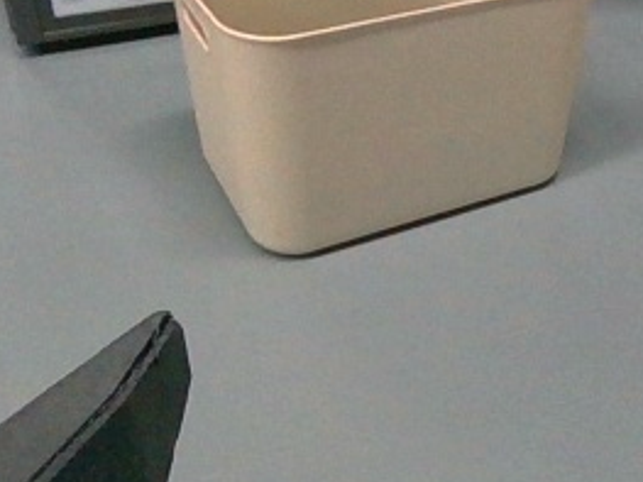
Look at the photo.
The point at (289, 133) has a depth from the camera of 854 millimetres.
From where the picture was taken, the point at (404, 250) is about 953 millimetres away.
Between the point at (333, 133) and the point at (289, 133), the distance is 39 millimetres.
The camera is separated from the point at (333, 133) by 863 millimetres.
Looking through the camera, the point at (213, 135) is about 947 millimetres away.
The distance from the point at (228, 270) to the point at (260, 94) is 189 millimetres.
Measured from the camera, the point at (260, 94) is 834 millimetres away.
